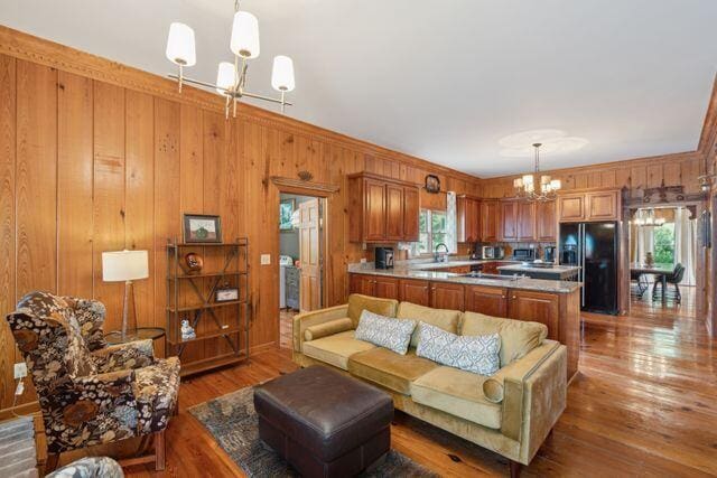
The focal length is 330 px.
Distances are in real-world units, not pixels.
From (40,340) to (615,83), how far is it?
499 cm

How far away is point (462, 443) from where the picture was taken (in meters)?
2.35

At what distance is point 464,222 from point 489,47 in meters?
5.06

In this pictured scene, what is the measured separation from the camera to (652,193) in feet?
20.1

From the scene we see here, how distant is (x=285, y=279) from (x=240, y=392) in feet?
12.0

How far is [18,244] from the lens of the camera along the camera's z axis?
8.66 feet

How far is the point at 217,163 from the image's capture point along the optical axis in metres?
3.77

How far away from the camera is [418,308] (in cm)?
323

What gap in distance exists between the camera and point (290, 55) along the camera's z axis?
9.27 ft

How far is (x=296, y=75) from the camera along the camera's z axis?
10.4 feet

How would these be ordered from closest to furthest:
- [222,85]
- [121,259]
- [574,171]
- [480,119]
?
[222,85]
[121,259]
[480,119]
[574,171]

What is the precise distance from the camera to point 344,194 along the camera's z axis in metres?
5.14

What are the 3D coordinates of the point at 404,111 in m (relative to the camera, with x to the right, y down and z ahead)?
(0.57, -1.57, 4.09)

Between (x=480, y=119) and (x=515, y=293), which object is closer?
(x=515, y=293)

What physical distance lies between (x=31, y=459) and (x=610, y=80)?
5.58 meters

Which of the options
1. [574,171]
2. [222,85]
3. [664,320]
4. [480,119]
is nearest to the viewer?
[222,85]

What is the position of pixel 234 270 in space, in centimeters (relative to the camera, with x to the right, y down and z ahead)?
(-144, 36, 386)

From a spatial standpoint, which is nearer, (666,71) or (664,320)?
(666,71)

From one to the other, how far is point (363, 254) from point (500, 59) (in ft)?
10.9

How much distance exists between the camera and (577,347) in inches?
138

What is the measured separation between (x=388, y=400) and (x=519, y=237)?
653 centimetres

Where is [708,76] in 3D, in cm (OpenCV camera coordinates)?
(331, -154, 314)

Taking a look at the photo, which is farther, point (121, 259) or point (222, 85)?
point (121, 259)
